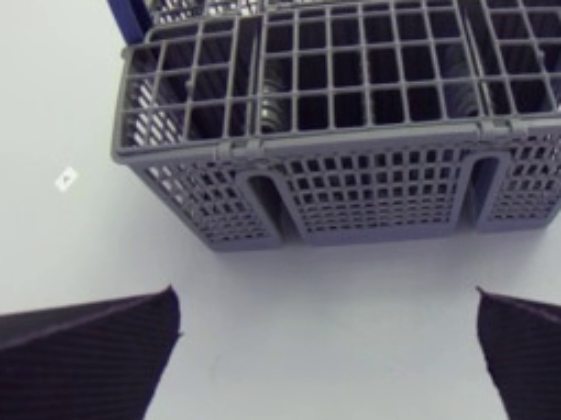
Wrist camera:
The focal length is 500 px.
The z-distance from the camera to the spot at (243, 383) is 27.1 cm.
The segment joining the basket at (366, 93) and the spot at (315, 317) has a length of 14.0 cm.
The actual distance between the spot at (243, 383) and the spot at (306, 36) is close to 18.8 cm.
As for the basket at (366, 93) and the spot at (273, 385), the farther away is the spot at (273, 385).
